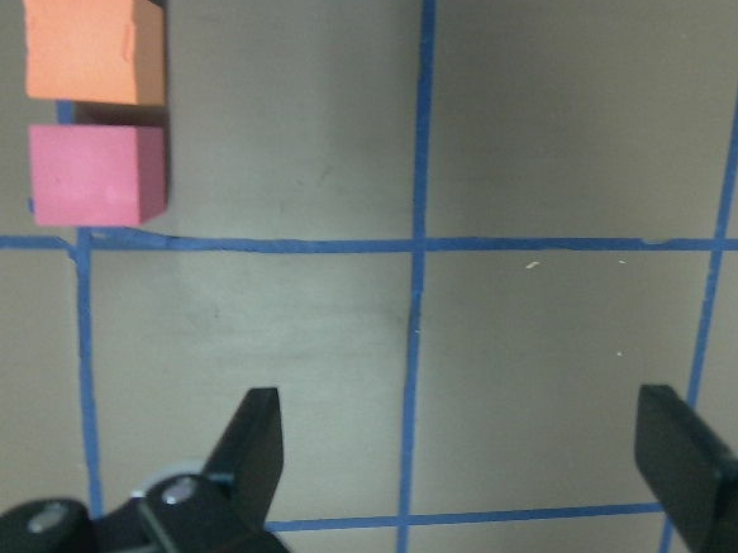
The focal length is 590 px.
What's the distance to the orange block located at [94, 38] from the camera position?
32.9 cm.
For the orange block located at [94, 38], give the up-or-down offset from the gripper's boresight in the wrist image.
Up: 12.1 cm.
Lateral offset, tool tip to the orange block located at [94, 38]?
Left: 19.5 cm.
